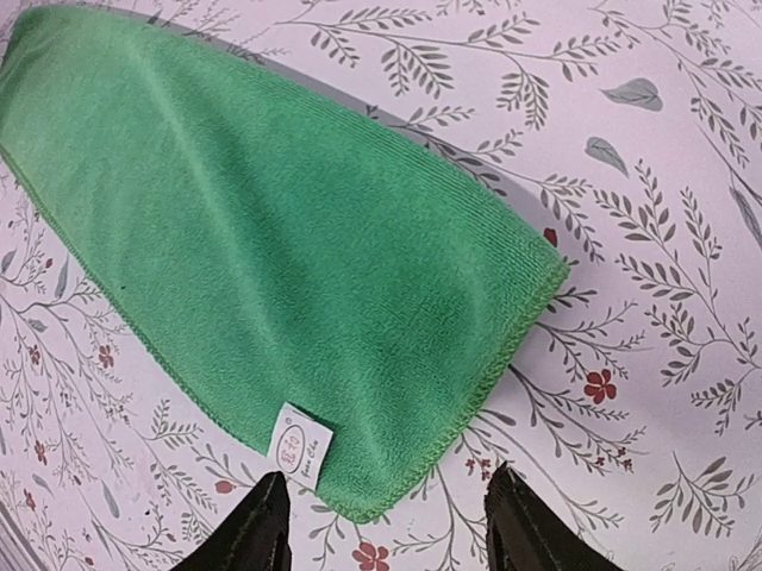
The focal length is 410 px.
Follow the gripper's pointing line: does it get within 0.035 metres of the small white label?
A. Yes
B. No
B
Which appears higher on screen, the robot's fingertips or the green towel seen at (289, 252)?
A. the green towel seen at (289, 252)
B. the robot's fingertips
A
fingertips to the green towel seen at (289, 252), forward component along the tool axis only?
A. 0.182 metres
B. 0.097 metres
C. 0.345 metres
B
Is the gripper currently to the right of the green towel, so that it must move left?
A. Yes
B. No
A
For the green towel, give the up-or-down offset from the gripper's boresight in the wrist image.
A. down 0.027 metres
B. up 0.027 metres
B
